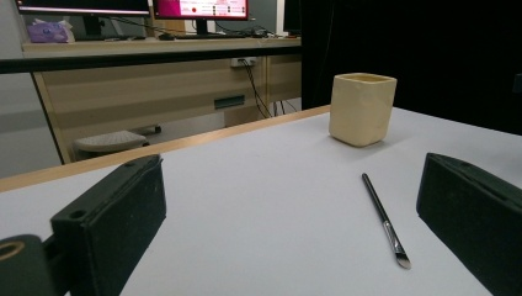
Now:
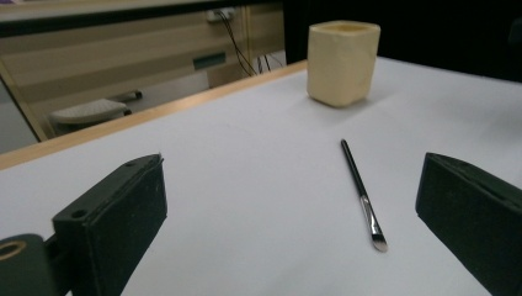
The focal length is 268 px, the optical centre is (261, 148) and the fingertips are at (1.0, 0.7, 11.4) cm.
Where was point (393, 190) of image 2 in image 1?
[413, 218]
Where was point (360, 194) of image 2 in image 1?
[382, 219]
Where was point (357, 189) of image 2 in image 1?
[379, 215]
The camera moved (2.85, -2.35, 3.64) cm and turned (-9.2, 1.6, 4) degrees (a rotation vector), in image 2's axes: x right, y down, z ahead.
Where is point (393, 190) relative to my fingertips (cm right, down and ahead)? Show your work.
Match in image 1: (413, 218)
Lens distortion: small
Without the rotation = (413, 218) rotated by (9.2, -1.6, -4) degrees = (402, 163)
Parallax in y = 163 − 190 = -27 px
Pixels from centre = 163 − 148 = 15 px
Depth = (focal length × move down − pixels from centre × move ahead) ÷ parallax = (268 × (-2.35) − 15 × 3.64) ÷ (-27) = (-629.8 − 54.6) ÷ (-27) = -684.4 ÷ (-27) = 25.3 cm
Right of the camera = (x − centre x) × depth ÷ focal length = (393 − 261) × 25.3 ÷ 268 = 12.5 cm
Down from the camera = (y − centre y) × depth ÷ focal length = (190 − 148) × 25.3 ÷ 268 = 4.0 cm
From the fingertips = (right, down, depth) − fingertips = (12.5, 4.0, 25.3) − (1.0, 0.7, 11.4) = (11.5, 3.3, 13.9) cm
Would closing now pinch that exact spot? no
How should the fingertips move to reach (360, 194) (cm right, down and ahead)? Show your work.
Match in image 1: (382, 219)
Lens distortion: small
Without the rotation = (382, 219) rotated by (9.2, -1.6, -4) degrees = (373, 166)
Parallax in y = 166 − 194 = -28 px
Pixels from centre = 166 − 148 = 18 px
Depth = (focal length × move down − pixels from centre × move ahead) ÷ parallax = (268 × (-2.35) − 18 × 3.64) ÷ (-28) = (-629.8 − 65.52) ÷ (-28) = -695.32 ÷ (-28) = 24.8 cm
Right of the camera = (x − centre x) × depth ÷ focal length = (360 − 261) × 24.8 ÷ 268 = 9.2 cm
Down from the camera = (y − centre y) × depth ÷ focal length = (194 − 148) × 24.8 ÷ 268 = 4.3 cm
From the fingertips = (right, down, depth) − fingertips = (9.2, 4.3, 24.8) − (1.0, 0.7, 11.4) = (8.2, 3.6, 13.4) cm
Would closing now pinch that exact spot? no
